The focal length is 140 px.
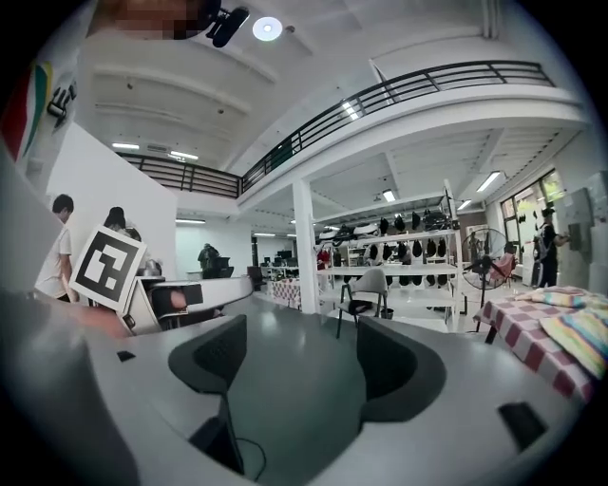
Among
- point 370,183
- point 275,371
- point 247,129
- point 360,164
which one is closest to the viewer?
point 275,371

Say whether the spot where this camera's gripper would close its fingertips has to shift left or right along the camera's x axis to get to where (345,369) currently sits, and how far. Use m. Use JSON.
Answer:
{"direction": "right", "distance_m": 0.388}

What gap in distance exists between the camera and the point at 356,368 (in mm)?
936

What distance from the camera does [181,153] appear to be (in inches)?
176.69

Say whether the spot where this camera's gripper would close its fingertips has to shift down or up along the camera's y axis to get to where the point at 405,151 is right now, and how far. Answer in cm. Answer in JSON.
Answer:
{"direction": "up", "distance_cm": 165.3}

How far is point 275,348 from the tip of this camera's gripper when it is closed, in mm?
1613

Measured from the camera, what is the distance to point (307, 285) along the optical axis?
229.0 cm

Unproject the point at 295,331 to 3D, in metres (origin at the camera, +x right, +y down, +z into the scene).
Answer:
(-0.047, 1.086, 1.707)

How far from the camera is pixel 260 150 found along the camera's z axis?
206.48 inches

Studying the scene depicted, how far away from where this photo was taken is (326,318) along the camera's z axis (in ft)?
6.741

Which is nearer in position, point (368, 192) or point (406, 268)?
point (406, 268)

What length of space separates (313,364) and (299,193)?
2348 mm

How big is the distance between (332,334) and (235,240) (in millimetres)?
4382

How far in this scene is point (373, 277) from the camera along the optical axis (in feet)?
4.935

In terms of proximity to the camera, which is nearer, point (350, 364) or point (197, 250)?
point (350, 364)

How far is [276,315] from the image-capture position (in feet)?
7.544

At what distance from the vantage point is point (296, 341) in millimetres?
1474

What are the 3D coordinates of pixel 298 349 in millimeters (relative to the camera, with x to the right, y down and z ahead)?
(-8, 1060, 1311)

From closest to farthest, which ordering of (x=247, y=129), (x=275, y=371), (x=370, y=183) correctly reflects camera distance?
(x=275, y=371)
(x=370, y=183)
(x=247, y=129)

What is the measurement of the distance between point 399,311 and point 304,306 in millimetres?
1679

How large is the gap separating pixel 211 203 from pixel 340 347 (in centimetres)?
412.9

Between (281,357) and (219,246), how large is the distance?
4.216 m

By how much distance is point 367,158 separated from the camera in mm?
2111

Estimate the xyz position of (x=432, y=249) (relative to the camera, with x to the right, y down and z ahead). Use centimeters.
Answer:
(185.8, 1.2, 157.2)

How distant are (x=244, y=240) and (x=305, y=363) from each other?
15.202 ft

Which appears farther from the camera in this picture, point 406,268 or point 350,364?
point 406,268

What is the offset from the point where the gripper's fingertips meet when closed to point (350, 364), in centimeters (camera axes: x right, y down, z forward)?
(44.4, 95.7, 88.9)
